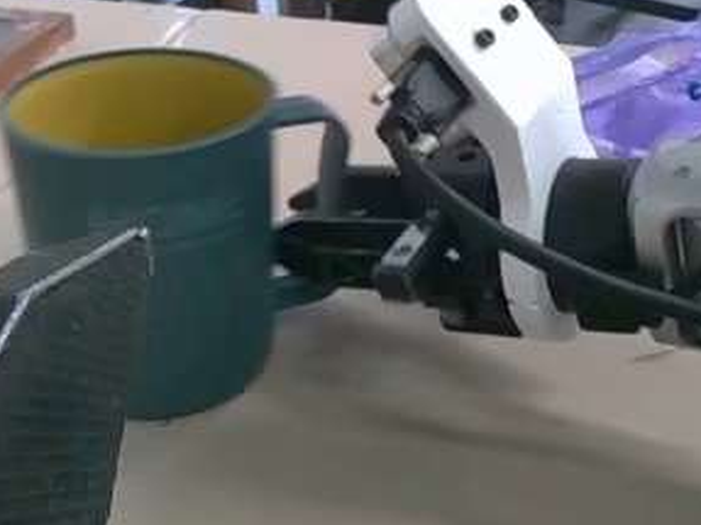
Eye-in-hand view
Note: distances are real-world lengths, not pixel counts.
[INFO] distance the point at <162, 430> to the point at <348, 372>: 2.4 in
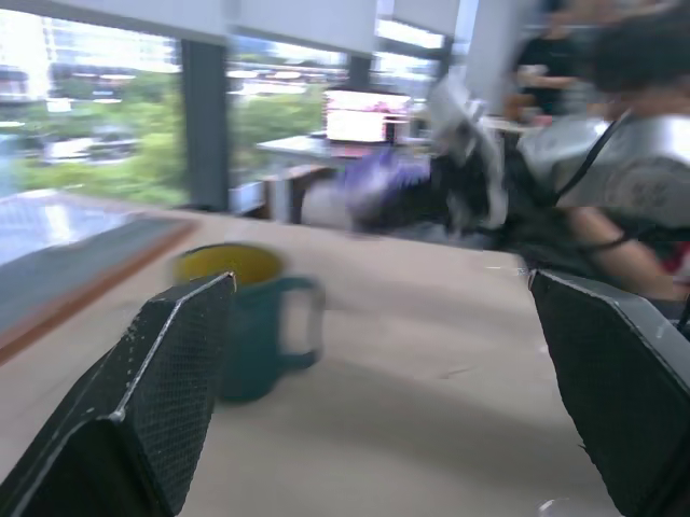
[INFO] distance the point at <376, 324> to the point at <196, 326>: 12.4 in
